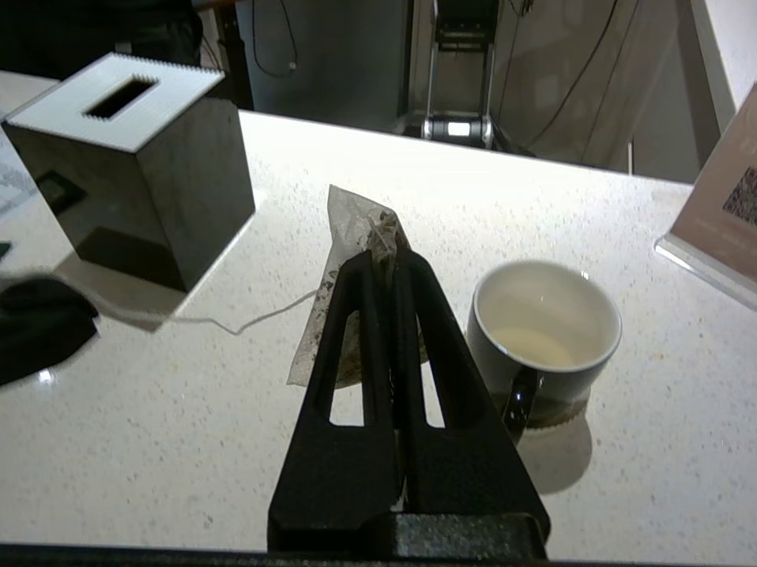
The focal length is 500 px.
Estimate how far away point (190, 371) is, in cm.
41.7
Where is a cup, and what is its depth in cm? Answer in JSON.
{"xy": [545, 331], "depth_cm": 33.5}
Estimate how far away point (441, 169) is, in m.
0.570
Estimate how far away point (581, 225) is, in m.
0.496
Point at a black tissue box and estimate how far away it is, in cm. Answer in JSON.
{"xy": [135, 165], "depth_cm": 36.4}
